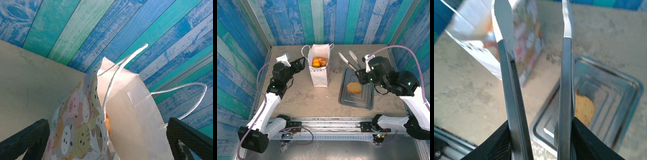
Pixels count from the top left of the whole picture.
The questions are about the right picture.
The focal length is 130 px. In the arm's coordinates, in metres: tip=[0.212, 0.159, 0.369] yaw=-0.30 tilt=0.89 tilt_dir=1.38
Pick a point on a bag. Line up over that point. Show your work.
Bag: at (524, 30)
Spot straight below the gripper: (558, 132)
Offset right in the picture ≈ -0.072 m
Offset up in the picture ≈ 0.249 m
Picture right, in the arm's axes = (cos(yaw), sin(yaw)) = (cos(-0.30), sin(-0.30)) = (0.955, -0.296)
Picture up, in the arm's axes = (-sin(yaw), cos(yaw)) = (0.296, 0.955)
Move = offset right * picture right + offset up * picture up = -0.072 * (0.955, -0.296) + 0.249 * (0.296, 0.955) = (0.005, 0.259) m
Goal = tip + move = (0.212, 0.159) + (0.005, 0.259) = (0.217, 0.418) m
Distance to move = sqrt(0.005^2 + 0.259^2) = 0.259 m
Lined up before the move (within 0.02 m)? 0.259 >= 0.02, so no
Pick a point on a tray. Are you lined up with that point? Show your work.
Tray: at (613, 100)
Spot straight below the gripper: (558, 132)
Offset right in the picture ≈ 0.189 m
Offset up in the picture ≈ 0.097 m
Picture right, in the arm's axes = (cos(yaw), sin(yaw)) = (cos(-0.30), sin(-0.30)) = (0.955, -0.296)
Picture up, in the arm's axes = (-sin(yaw), cos(yaw)) = (0.296, 0.955)
Move = offset right * picture right + offset up * picture up = 0.189 * (0.955, -0.296) + 0.097 * (0.296, 0.955) = (0.209, 0.037) m
Goal = tip + move = (0.212, 0.159) + (0.209, 0.037) = (0.421, 0.196) m
Distance to move = sqrt(0.209^2 + 0.037^2) = 0.212 m
Lined up (within 0.02 m)? 0.212 >= 0.02, so no
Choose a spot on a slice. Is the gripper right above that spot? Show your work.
Slice: at (583, 108)
Spot straight below the gripper: (558, 132)
Offset right in the picture ≈ 0.084 m
Offset up in the picture ≈ 0.070 m
Picture right, in the arm's axes = (cos(yaw), sin(yaw)) = (cos(-0.30), sin(-0.30)) = (0.955, -0.296)
Picture up, in the arm's axes = (-sin(yaw), cos(yaw)) = (0.296, 0.955)
Move = offset right * picture right + offset up * picture up = 0.084 * (0.955, -0.296) + 0.070 * (0.296, 0.955) = (0.101, 0.042) m
Goal = tip + move = (0.212, 0.159) + (0.101, 0.042) = (0.313, 0.201) m
Distance to move = sqrt(0.101^2 + 0.042^2) = 0.109 m
Lined up (within 0.02 m)? 0.109 >= 0.02, so no
